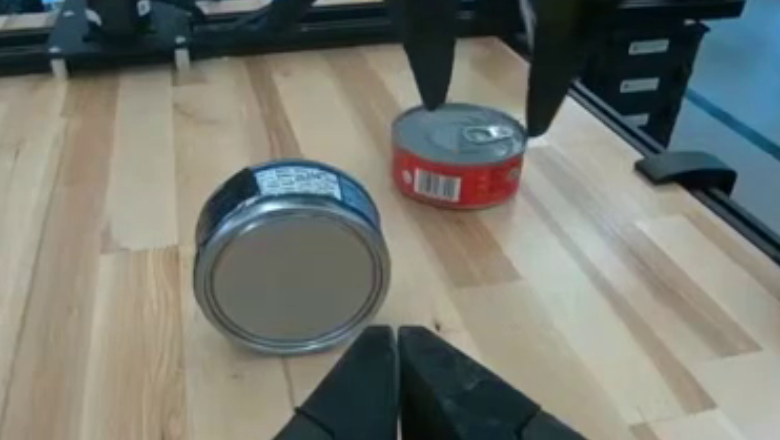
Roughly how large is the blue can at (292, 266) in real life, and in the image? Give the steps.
True size ≈ 8.7 cm
Opposite edges: (292, 161), (292, 354)
Size in the image = 354 - 161 = 193 px
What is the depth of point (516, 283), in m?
0.357
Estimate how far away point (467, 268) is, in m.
0.367
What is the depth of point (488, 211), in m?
0.415
